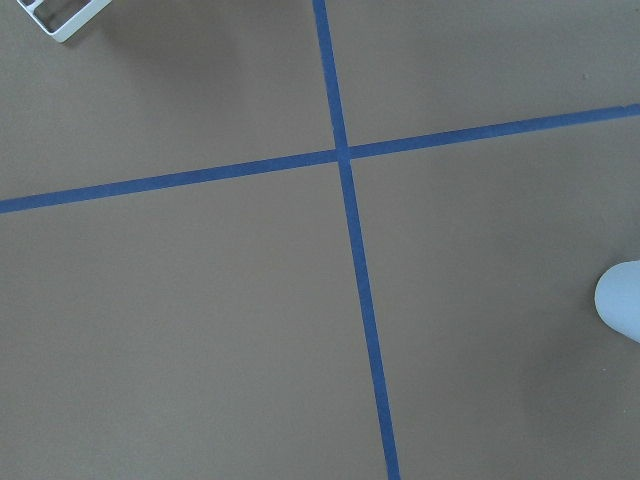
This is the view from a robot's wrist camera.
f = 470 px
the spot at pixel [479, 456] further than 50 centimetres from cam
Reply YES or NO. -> NO.
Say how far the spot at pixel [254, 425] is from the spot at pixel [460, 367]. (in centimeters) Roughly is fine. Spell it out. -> Seventeen centimetres.
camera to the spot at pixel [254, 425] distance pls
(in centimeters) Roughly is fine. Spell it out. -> Thirty-eight centimetres.
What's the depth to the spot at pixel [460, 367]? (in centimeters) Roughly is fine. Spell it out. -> Thirty-eight centimetres.
